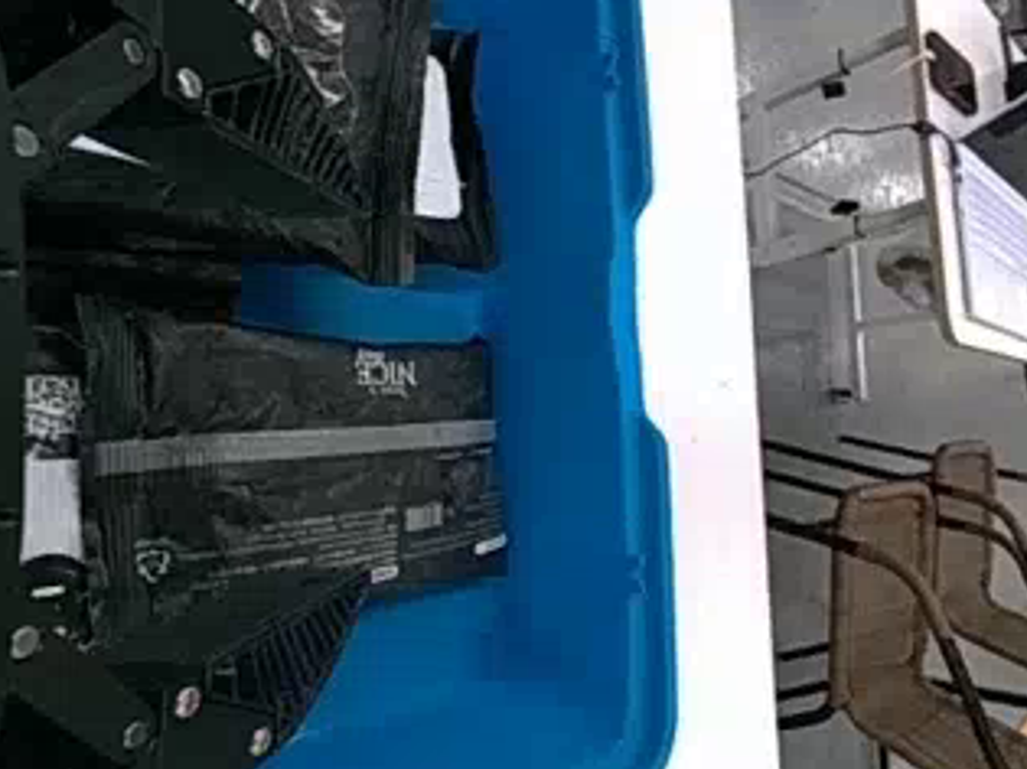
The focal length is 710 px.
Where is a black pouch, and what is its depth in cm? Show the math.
Pixel: (291, 454)
Edges: (84, 471), (493, 433)
Size in pixels = sqrt((493 - 84)^2 + (471 - 433)^2) = 411 px
Actual size: about 12.2 cm
Distance from the camera = focal length * actual size / size in pixels = 710 * 12.2 / 411 = 21.1 cm
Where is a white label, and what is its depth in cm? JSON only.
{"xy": [435, 180], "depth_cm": 23.7}
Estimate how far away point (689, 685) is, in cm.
36.7
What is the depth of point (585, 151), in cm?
26.0
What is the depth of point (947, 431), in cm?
281.6
